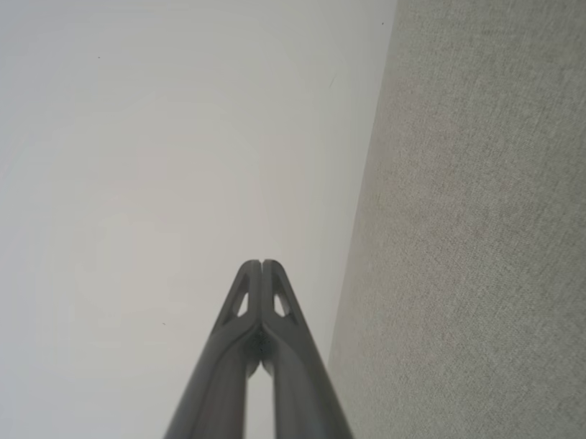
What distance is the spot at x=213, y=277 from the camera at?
670 millimetres or so.
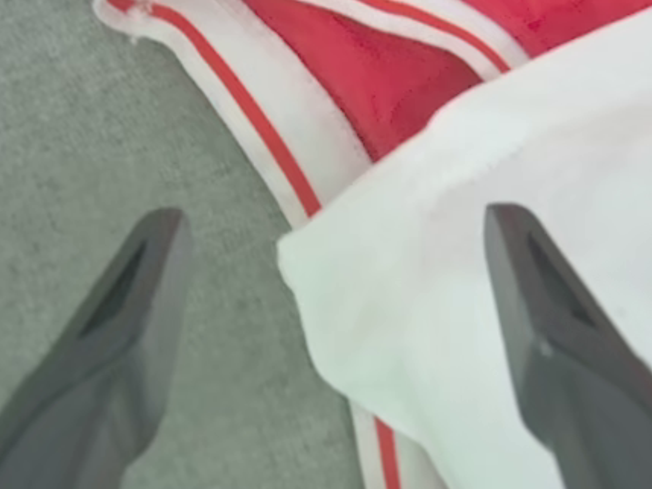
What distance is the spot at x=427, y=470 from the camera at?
182 millimetres or so.
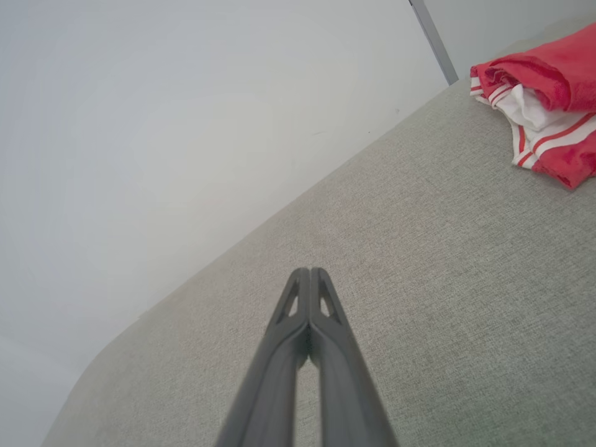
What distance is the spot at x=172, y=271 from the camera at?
740 millimetres or so.
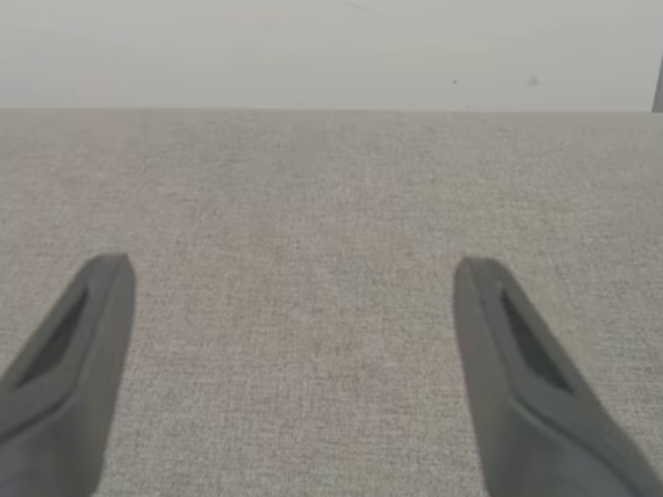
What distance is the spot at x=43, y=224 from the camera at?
357 millimetres or so.
